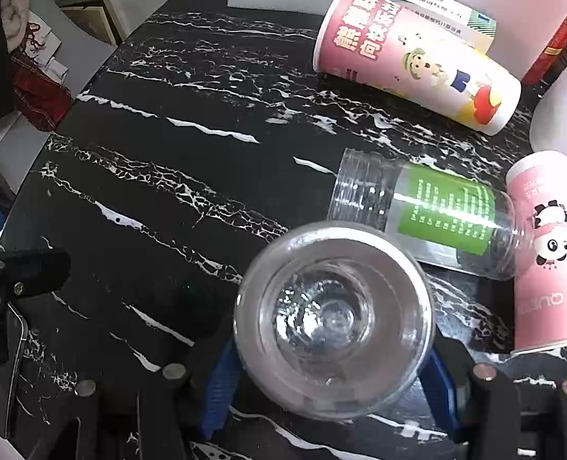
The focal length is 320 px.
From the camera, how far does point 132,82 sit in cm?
29.0

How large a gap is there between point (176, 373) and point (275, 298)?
0.04 metres

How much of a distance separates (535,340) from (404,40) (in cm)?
22.2

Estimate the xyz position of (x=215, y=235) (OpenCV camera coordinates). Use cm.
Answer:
(-4.9, 0.4, 22.7)

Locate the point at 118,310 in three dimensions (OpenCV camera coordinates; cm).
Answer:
(-12.7, 6.0, 21.4)

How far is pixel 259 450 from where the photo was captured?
0.579 ft

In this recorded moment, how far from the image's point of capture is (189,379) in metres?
0.08

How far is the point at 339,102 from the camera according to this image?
10.18 inches

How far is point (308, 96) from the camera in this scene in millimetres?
263

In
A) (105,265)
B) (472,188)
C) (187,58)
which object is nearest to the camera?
(472,188)

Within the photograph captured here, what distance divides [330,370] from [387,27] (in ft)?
0.74

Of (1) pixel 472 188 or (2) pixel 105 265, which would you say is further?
(2) pixel 105 265

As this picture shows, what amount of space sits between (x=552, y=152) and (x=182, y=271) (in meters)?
0.28

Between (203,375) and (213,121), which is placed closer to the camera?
(203,375)

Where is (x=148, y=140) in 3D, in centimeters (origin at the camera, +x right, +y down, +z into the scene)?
(-12.3, -7.8, 26.1)

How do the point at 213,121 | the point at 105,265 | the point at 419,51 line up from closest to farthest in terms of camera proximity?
1. the point at 419,51
2. the point at 105,265
3. the point at 213,121

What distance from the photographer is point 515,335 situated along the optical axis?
0.17 m

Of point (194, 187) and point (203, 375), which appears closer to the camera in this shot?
point (203, 375)

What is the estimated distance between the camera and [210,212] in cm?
23.3

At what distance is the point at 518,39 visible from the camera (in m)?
0.20

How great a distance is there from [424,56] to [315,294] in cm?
20.2

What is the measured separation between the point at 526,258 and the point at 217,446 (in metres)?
0.24

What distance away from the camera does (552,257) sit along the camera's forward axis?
14.1 centimetres
